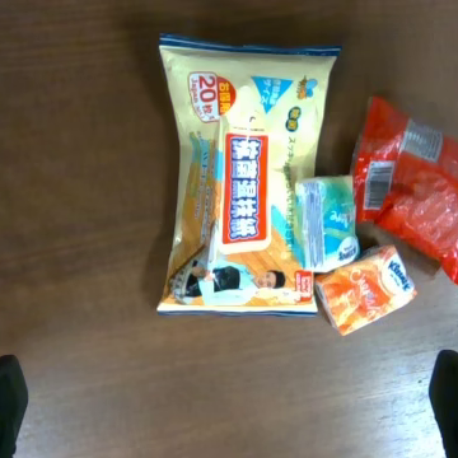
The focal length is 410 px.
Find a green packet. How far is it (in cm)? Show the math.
Position in the image: (325, 197)
Edge pixels: (322, 178), (332, 269)
Span in pixels = sqrt((332 - 322)**2 + (269 - 178)**2) = 92 px
Real span ~ 7.2 cm
Distance from the camera = focal length * real span / span in pixels = 410 * 7.2 / 92 = 32.1 cm
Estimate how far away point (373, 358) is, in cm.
38.5
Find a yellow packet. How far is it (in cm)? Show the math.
Position in the image: (246, 89)
Edge pixels: (245, 312), (249, 46)
Span in pixels = sqrt((249 - 245)**2 + (312 - 46)**2) = 266 px
Real span ~ 20.7 cm
Distance from the camera = focal length * real span / span in pixels = 410 * 20.7 / 266 = 31.9 cm
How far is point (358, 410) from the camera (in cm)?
38.8
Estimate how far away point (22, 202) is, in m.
0.343
